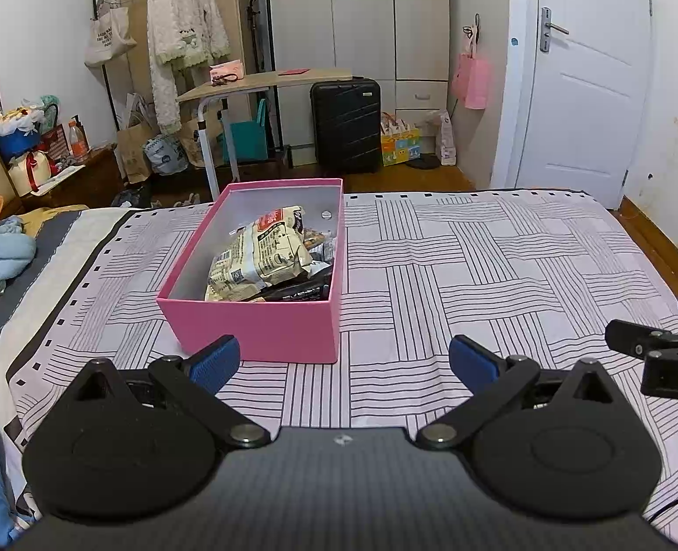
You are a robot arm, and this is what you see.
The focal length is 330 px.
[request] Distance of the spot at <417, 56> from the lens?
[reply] About 1582 millimetres
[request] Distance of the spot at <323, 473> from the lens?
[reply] About 49 millimetres
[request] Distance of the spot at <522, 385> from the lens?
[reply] About 73 millimetres
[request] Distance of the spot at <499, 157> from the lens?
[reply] About 1382 millimetres
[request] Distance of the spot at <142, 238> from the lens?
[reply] About 641 millimetres
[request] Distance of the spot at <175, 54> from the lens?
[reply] About 1050 millimetres
